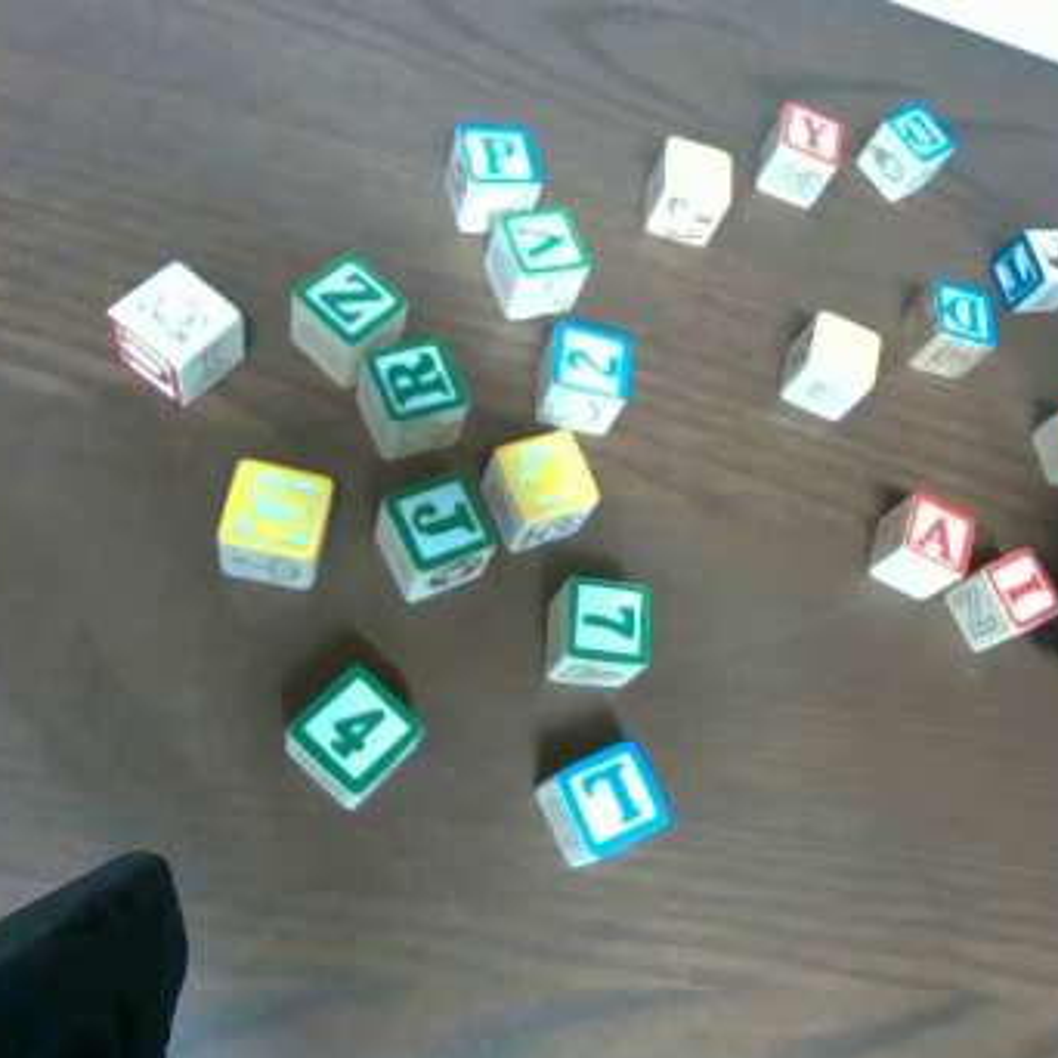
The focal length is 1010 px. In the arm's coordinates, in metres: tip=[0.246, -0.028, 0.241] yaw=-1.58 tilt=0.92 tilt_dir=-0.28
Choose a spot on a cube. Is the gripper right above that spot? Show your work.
Cube: at (276, 496)
Where the gripper would land: (378, 972)
Offset right in the picture ≈ -0.051 m
Offset up in the picture ≈ 0.140 m
Picture right, in the arm's axes = (cos(yaw), sin(yaw)) = (cos(-1.58), sin(-1.58)) = (-0.009, -1.000)
Picture up, in the arm's axes = (-sin(yaw), cos(yaw)) = (1.000, -0.009)
Move = offset right · picture right + offset up · picture up = -0.051 · (-0.009, -1.000) + 0.140 · (1.000, -0.009) = (0.140, 0.050) m
Target = tip + move = (0.246, -0.028) + (0.140, 0.050) = (0.386, 0.022) m
Length of the move = √(0.140² + 0.050²) = 0.149 m
Lined up (within 0.02 m)? 0.149 ≥ 0.02, so no
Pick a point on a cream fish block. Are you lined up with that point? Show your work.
Cream fish block: at (833, 354)
Where the gripper would land: (378, 972)
Offset right in the picture ≈ 0.154 m
Offset up in the picture ≈ 0.243 m
Picture right, in the arm's axes = (cos(yaw), sin(yaw)) = (cos(-1.58), sin(-1.58)) = (-0.009, -1.000)
Picture up, in the arm's axes = (-sin(yaw), cos(yaw)) = (1.000, -0.009)
Move = offset right · picture right + offset up · picture up = 0.154 · (-0.009, -1.000) + 0.243 · (1.000, -0.009) = (0.242, -0.156) m
Target = tip + move = (0.246, -0.028) + (0.242, -0.156) = (0.488, -0.184) m
Length of the move = √(0.242² + (-0.156)²) = 0.288 m
Lined up (within 0.02 m)? 0.288 ≥ 0.02, so no
